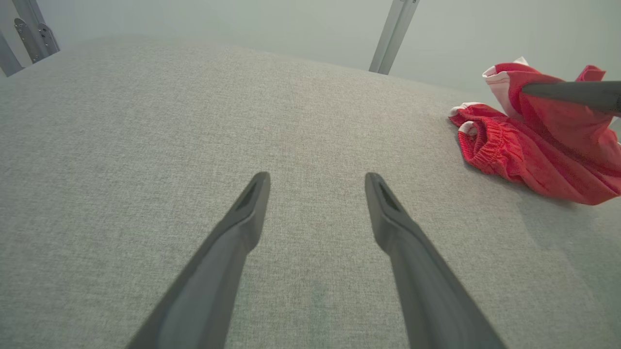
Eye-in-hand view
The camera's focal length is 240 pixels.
depth of the point at x=341, y=246:
168 mm
the point at x=199, y=263 camera distance:
66 mm
farther from lens, the point at x=340, y=68 or the point at x=92, y=273:
the point at x=340, y=68
